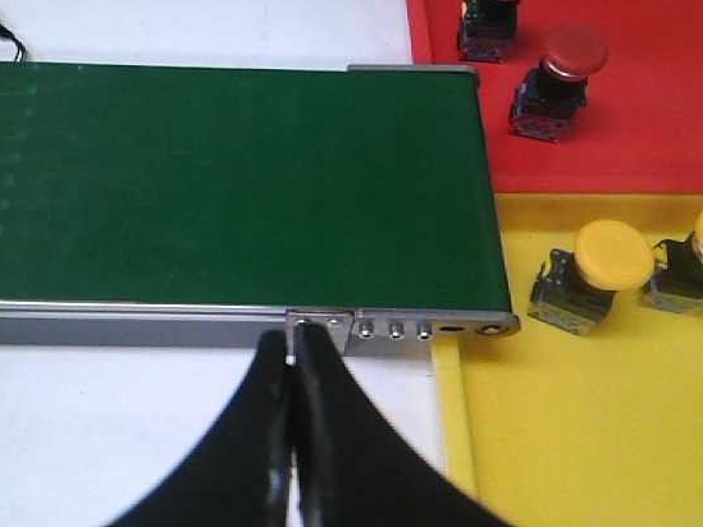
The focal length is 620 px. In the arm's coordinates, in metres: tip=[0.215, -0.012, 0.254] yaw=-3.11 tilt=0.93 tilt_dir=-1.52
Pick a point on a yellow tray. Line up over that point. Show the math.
Yellow tray: pixel (570, 430)
Spot straight below the gripper: (321, 524)
Error right in the picture ≈ 0.134 m
Error up in the picture ≈ 0.041 m
Picture right, in the arm's axes = (cos(yaw), sin(yaw)) = (cos(-3.11), sin(-3.11)) = (-1.000, -0.032)
Picture up, in the arm's axes = (-sin(yaw), cos(yaw)) = (0.032, -1.000)
Move = error right × picture right + error up × picture up = 0.134 × (-1.000, -0.032) + 0.041 × (0.032, -1.000) = (-0.133, -0.045) m
Goal = tip + move = (0.215, -0.012) + (-0.133, -0.045) = (0.082, -0.057) m
Length of the move = √((-0.133)² + (-0.045)²) = 0.140 m
Lined up to begin with (within 0.02 m)? 0.140 ≥ 0.02, so no
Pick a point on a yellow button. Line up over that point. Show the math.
Yellow button: pixel (614, 255)
Spot straight below the gripper: (321, 524)
Error right in the picture ≈ 0.146 m
Error up in the picture ≈ 0.103 m
Picture right, in the arm's axes = (cos(yaw), sin(yaw)) = (cos(-3.11), sin(-3.11)) = (-1.000, -0.032)
Picture up, in the arm's axes = (-sin(yaw), cos(yaw)) = (0.032, -1.000)
Move = error right × picture right + error up × picture up = 0.146 × (-1.000, -0.032) + 0.103 × (0.032, -1.000) = (-0.143, -0.108) m
Goal = tip + move = (0.215, -0.012) + (-0.143, -0.108) = (0.072, -0.120) m
Length of the move = √((-0.143)² + (-0.108)²) = 0.179 m
Lined up to begin with (within 0.02 m)? 0.179 ≥ 0.02, so no
